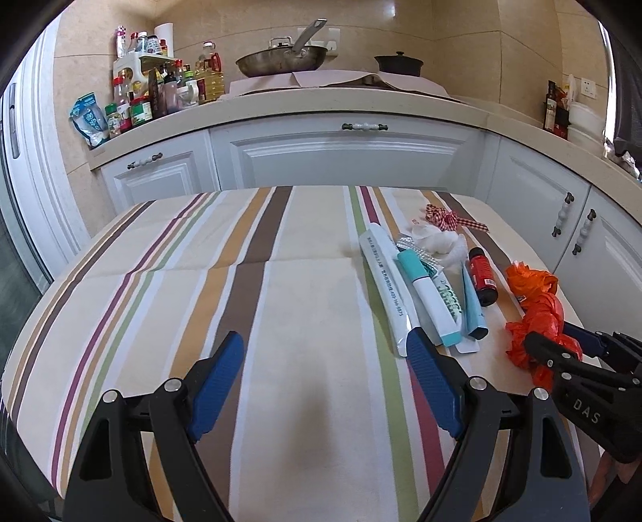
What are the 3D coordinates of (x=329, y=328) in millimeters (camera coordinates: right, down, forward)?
(4, 45, 187)

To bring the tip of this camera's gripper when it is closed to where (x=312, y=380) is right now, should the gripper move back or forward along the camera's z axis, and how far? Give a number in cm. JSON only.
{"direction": "forward", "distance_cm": 2.3}

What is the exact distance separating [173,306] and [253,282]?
8.4 cm

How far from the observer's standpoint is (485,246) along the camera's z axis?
0.876ft

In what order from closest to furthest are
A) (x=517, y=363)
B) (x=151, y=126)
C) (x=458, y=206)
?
(x=517, y=363)
(x=458, y=206)
(x=151, y=126)

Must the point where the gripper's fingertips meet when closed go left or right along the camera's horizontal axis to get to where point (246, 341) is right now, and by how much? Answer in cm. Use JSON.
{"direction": "left", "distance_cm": 5.9}

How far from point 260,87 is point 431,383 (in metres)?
0.76

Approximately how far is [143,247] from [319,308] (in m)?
0.28

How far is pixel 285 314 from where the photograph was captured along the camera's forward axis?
0.648ft

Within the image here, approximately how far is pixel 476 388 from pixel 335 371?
0.11 meters

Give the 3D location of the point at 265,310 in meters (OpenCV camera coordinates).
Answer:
(-0.049, 0.034, 0.201)

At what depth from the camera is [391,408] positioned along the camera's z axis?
13.5cm

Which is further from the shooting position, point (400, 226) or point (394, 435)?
point (400, 226)

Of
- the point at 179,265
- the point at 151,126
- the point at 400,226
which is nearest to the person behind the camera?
the point at 179,265

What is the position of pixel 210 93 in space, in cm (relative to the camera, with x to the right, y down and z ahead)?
(-40.9, -62.9, 64.2)

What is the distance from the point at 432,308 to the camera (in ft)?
0.56

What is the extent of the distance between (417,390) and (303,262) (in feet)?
0.52

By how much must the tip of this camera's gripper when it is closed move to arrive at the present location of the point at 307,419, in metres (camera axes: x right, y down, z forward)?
(-0.010, 0.057, 0.002)

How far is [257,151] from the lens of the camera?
56.0 centimetres

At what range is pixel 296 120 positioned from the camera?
0.52 m

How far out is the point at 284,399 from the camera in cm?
14.2

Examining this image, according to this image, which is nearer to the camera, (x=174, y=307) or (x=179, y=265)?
(x=174, y=307)

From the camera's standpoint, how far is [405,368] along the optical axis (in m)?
0.16

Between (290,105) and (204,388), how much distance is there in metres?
0.59

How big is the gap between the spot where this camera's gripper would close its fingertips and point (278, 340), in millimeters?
61

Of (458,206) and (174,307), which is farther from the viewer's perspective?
(458,206)

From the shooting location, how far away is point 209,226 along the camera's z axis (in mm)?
319
